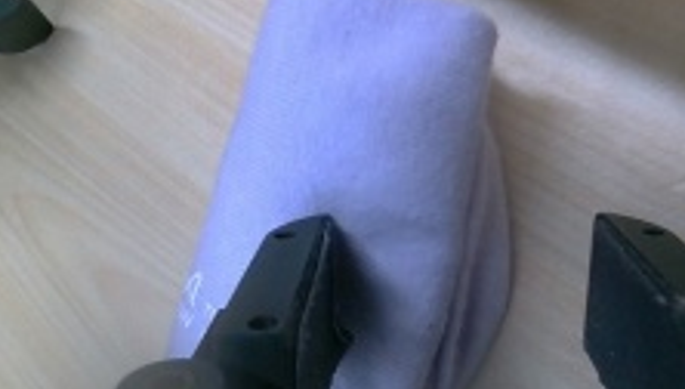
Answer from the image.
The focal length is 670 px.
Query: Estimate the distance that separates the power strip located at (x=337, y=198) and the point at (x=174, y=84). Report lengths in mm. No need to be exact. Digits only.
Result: No power strip in view
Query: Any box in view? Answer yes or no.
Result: No
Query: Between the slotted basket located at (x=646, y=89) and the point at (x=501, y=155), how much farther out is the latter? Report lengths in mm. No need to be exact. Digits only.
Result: Not in the image
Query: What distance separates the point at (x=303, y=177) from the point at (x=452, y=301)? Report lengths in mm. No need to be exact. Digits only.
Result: 28
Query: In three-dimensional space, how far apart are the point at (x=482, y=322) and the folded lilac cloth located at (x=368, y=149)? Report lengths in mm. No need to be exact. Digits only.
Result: 42
